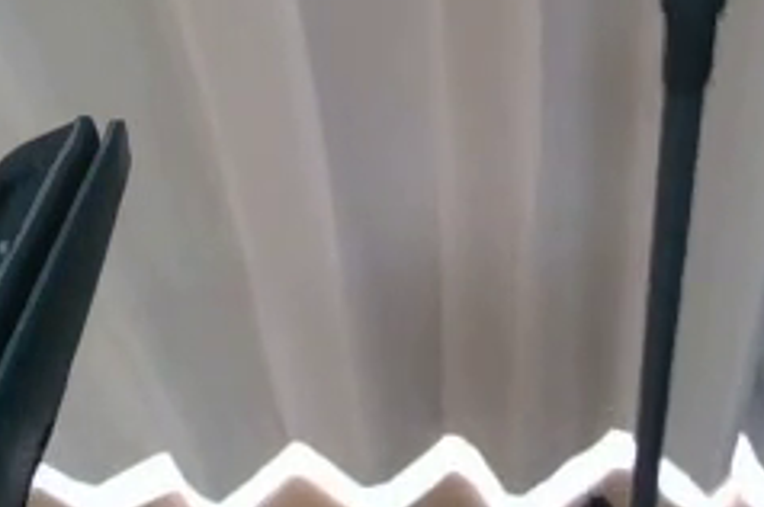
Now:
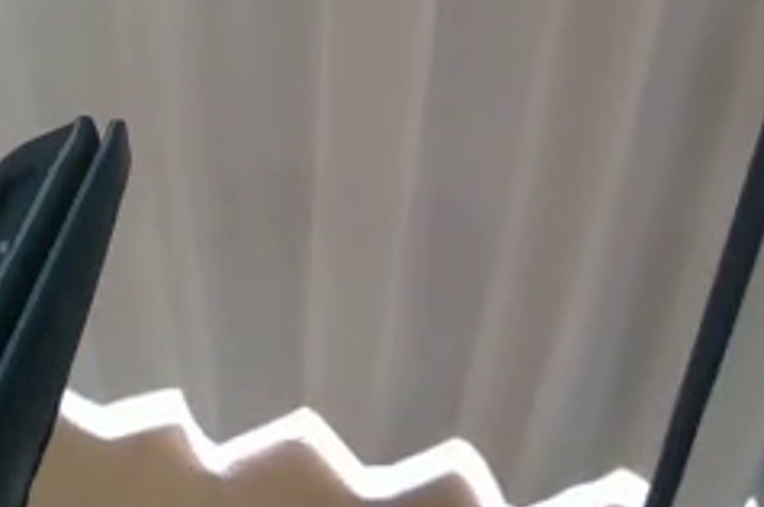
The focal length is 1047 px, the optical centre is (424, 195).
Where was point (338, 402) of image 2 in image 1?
[325, 431]
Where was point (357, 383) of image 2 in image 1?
[338, 411]
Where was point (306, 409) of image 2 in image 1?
[295, 443]
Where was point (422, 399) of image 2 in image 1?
[404, 413]
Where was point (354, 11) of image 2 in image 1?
[233, 91]
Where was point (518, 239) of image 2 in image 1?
[457, 258]
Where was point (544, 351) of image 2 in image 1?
[509, 353]
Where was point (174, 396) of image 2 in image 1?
[164, 460]
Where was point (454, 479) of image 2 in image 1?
[454, 480]
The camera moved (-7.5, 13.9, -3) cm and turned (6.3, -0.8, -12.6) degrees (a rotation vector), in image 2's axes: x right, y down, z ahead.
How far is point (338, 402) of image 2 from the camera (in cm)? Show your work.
Same point in image 1: (325, 431)
Lens distortion: small
With the camera's turn undone = (325, 431) rotated by (-6.3, 0.8, 12.6) degrees = (274, 527)
Parallax in y = 527 - 402 = 125 px
Pixels from centre = 527 - 195 = 332 px
Depth = (focal length × move down - pixels from centre × move ahead) / parallax = (1047 × 13.9 - 332 × (-3)) / 125 = (14553.3 - (-996)) / 125 = 15549.3 / 125 = 124.4 cm
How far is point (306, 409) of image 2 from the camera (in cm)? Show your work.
Same point in image 1: (295, 443)
Lens distortion: small
With the camera's turn undone = (295, 443) rotated by (-6.3, 0.8, 12.6) degrees = (241, 533)
Parallax in y = 533 - 409 = 124 px
Pixels from centre = 533 - 195 = 338 px
Depth = (focal length × move down - pixels from centre × move ahead) / parallax = (1047 × 13.9 - 338 × (-3)) / 124 = (14553.3 - (-1014)) / 124 = 15567.3 / 124 = 125.5 cm
